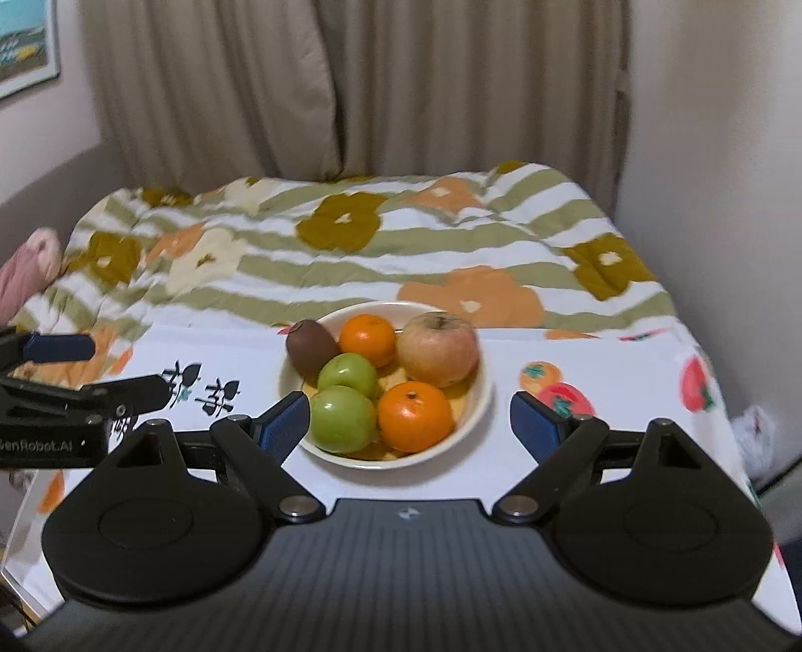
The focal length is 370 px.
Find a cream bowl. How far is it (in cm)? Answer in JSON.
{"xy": [482, 401], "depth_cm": 30.2}
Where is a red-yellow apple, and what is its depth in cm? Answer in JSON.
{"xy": [441, 349], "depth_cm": 31.2}
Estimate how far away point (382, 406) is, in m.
0.286
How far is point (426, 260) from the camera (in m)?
0.837
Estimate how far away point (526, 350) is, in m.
0.390
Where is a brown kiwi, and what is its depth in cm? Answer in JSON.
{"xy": [311, 347], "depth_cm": 33.9}
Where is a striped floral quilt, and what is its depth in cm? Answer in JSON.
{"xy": [376, 241], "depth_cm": 89.6}
